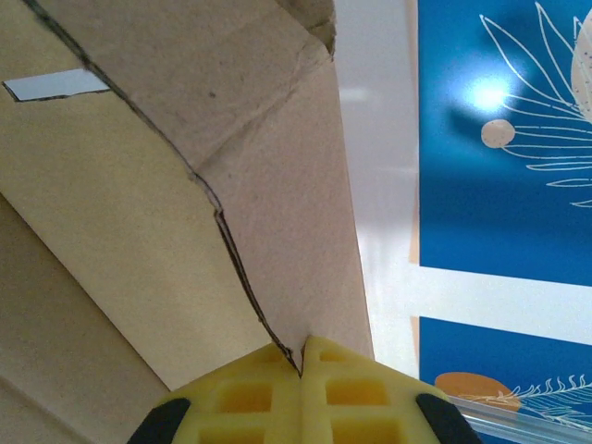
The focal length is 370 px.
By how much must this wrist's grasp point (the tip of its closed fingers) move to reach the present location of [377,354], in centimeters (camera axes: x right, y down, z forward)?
(17.3, 25.1, 68.5)

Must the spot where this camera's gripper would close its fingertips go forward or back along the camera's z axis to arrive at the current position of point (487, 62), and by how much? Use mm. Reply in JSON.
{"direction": "forward", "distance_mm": 288}

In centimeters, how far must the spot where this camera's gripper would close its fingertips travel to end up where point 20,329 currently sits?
16.1

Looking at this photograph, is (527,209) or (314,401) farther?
(527,209)

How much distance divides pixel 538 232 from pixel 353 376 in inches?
20.06

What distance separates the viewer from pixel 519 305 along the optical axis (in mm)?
561

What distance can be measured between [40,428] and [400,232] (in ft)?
1.59

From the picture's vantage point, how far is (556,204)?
44.6cm

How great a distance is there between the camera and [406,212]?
0.53 m

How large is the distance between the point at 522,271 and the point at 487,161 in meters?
0.19

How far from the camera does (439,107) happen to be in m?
0.43

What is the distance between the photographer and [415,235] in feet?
1.81

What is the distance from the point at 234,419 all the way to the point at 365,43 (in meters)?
0.43

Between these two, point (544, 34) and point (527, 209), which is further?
point (527, 209)

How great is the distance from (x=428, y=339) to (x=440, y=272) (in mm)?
183

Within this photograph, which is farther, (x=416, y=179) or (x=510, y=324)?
(x=510, y=324)

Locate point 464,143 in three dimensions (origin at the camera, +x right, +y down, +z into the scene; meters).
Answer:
(0.205, -0.095, 0.441)

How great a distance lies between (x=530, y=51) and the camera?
0.36m

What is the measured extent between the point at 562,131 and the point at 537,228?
0.14m

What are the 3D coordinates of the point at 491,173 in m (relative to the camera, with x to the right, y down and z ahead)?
(0.244, -0.060, 0.452)

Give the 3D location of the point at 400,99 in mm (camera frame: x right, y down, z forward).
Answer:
(126, -147, 437)

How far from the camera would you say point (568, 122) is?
0.39 metres

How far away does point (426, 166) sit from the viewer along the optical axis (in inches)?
18.82

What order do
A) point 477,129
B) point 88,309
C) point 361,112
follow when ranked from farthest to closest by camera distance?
point 361,112 → point 477,129 → point 88,309

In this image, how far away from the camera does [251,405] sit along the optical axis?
7.4 cm

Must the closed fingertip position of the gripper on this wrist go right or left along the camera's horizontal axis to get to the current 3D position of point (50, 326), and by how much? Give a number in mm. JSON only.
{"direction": "left", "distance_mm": 131}

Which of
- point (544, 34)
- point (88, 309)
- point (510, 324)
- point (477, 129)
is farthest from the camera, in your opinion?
point (510, 324)
